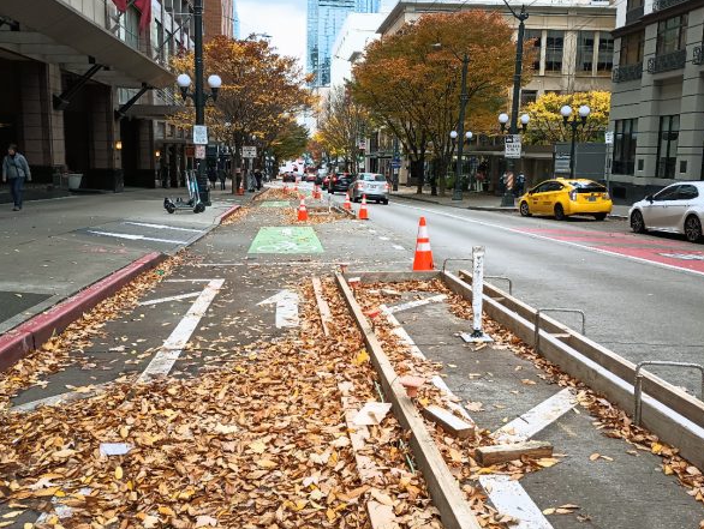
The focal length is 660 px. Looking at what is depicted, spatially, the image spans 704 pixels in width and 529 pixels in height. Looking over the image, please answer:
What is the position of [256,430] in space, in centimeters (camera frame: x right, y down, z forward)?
(-65, 113, 455)

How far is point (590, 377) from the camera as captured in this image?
513 cm

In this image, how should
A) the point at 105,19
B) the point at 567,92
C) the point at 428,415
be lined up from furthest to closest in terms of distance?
the point at 567,92
the point at 105,19
the point at 428,415

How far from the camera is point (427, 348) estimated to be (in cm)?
658

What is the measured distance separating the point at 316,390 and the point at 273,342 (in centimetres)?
164

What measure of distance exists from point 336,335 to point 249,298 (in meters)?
2.57

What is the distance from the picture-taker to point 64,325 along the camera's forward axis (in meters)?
7.32

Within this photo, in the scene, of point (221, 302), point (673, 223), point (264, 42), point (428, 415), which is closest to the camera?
point (428, 415)

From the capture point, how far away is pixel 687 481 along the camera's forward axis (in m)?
3.70

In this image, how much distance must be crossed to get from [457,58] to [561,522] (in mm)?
39922

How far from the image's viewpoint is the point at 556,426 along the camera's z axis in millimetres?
4565

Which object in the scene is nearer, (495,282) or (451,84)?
(495,282)

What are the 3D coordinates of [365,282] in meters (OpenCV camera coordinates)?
(0.21, 0.27, 10.01)

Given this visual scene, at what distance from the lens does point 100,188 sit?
34788 millimetres

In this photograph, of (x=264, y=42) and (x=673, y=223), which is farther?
(x=264, y=42)

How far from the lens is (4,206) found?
68.2 ft

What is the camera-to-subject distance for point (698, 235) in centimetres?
1693

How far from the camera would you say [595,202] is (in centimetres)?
2414

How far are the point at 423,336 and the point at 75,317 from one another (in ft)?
13.2

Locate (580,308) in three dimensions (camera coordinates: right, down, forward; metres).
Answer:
(2.91, 0.56, 8.47)

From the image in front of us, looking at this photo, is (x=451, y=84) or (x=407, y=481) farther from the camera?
(x=451, y=84)

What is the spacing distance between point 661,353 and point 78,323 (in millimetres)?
6225

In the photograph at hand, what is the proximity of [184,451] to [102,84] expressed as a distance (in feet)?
111
